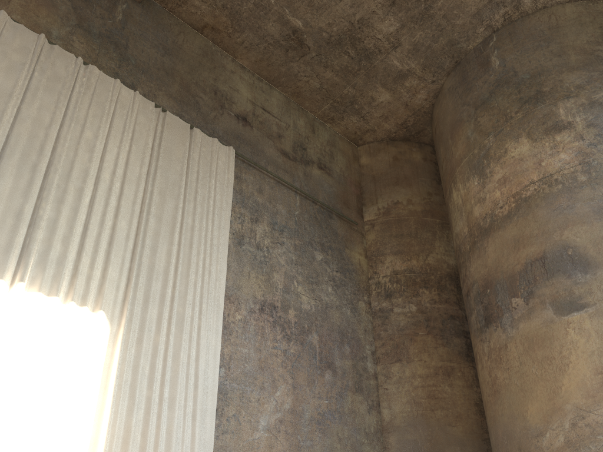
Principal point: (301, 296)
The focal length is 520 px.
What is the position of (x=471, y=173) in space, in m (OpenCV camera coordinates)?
(3.46, -2.49, 10.55)

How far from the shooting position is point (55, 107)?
25.2ft

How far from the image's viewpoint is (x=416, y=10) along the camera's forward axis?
1069cm

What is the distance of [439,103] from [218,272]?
7.35 m

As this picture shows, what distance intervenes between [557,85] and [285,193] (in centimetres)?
559

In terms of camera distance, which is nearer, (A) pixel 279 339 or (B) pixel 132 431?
(B) pixel 132 431

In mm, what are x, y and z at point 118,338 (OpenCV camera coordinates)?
(-2466, 567, 6956)

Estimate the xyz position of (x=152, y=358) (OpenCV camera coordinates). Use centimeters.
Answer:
(-207, 87, 720)

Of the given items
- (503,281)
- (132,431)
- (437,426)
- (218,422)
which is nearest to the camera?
(132,431)

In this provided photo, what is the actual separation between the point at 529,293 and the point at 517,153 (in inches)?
112

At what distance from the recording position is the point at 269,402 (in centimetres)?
852

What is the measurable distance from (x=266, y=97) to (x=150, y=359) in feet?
24.0

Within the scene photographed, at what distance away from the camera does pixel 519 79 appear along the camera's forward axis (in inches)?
402

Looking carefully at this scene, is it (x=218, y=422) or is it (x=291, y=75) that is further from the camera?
(x=291, y=75)

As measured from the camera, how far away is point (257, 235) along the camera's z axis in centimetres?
990

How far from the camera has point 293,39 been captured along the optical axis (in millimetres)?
11215

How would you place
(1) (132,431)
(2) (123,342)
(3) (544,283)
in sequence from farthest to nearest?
(3) (544,283) > (2) (123,342) > (1) (132,431)

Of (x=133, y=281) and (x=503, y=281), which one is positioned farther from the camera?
(x=503, y=281)

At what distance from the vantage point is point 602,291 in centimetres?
771

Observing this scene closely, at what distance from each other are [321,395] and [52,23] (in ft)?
25.4

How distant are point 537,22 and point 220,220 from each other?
25.3ft

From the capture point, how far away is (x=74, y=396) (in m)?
6.31

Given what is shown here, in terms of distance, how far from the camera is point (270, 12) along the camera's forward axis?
35.1ft
